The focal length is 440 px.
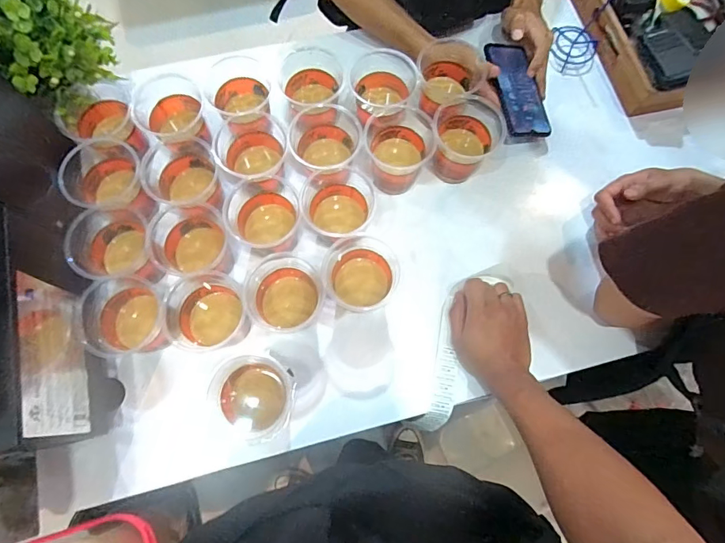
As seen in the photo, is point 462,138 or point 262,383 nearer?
point 262,383

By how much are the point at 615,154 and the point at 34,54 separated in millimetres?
782

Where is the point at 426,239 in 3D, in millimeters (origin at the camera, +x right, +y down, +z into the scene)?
(91, -45, 623)

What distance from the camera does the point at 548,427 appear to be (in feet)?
1.368

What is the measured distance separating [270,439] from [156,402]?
15.2 cm

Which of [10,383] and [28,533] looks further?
[28,533]

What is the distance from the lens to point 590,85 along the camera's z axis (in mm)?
708

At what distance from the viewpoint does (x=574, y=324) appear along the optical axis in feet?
1.966

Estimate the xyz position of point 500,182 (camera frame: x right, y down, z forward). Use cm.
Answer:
(20.5, -13.2, 65.2)

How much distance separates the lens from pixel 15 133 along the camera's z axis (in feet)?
1.677

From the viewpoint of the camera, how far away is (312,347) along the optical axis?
575 mm

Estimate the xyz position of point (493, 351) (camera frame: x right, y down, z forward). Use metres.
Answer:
(0.156, 0.096, 0.522)

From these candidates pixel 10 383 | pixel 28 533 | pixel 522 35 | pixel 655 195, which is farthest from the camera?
pixel 522 35

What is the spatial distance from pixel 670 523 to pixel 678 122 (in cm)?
62.6

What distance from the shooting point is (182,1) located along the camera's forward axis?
2.165m

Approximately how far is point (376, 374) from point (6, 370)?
381 mm

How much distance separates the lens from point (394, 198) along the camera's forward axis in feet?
2.094

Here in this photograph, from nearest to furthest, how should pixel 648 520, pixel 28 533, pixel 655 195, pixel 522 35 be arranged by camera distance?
pixel 648 520 → pixel 28 533 → pixel 655 195 → pixel 522 35

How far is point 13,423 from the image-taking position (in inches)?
14.40

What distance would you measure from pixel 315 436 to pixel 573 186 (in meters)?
0.512

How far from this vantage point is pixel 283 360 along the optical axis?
1.857 ft

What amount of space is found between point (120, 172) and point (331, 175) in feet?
0.922

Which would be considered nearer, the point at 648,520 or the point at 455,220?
the point at 648,520
